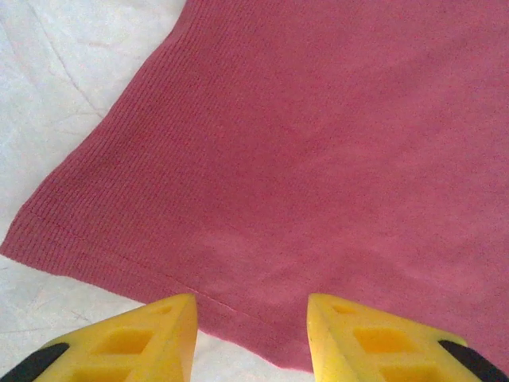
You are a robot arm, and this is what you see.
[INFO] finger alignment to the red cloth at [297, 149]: Right by 2.0 cm, then up by 2.9 cm.
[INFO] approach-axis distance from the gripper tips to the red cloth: 6.4 cm.
